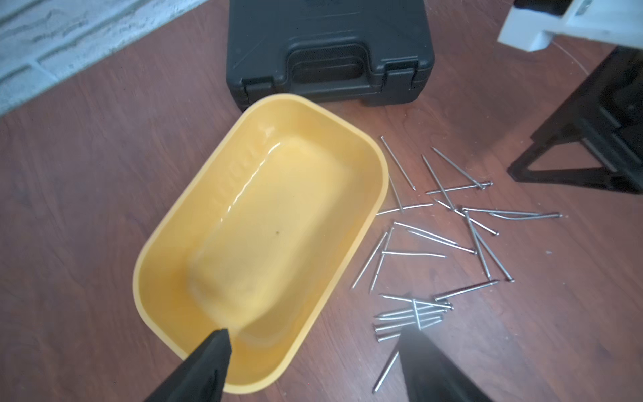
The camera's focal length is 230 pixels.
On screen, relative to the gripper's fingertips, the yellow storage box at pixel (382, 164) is higher.
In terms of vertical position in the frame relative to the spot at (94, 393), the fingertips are further up.
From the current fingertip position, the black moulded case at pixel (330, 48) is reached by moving 1 inch right, 5 inches up and 9 inches forward.
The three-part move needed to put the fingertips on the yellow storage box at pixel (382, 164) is 2 inches right, 1 inch up and 6 inches forward.
